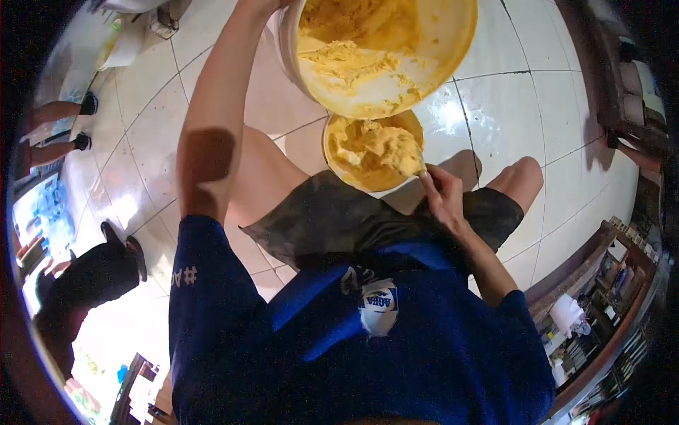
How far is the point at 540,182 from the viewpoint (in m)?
0.399

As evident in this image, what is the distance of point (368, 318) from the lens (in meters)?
0.219

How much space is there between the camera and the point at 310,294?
24.7cm

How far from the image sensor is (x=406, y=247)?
395 millimetres

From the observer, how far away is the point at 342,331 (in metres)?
0.202

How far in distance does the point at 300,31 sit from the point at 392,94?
257 mm

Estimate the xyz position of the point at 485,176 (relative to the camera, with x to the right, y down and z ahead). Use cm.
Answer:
(49.4, -11.6, 64.7)

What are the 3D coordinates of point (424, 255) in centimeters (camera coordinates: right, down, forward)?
(14.8, 8.8, 38.9)

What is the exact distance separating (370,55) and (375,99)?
0.506ft

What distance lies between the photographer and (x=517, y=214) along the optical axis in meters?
0.410

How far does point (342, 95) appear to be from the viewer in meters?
0.345

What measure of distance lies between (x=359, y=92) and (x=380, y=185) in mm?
238

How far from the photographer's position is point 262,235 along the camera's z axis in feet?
1.043

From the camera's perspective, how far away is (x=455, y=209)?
1.176 ft

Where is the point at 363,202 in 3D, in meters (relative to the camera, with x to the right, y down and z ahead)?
(0.035, -0.014, 0.451)
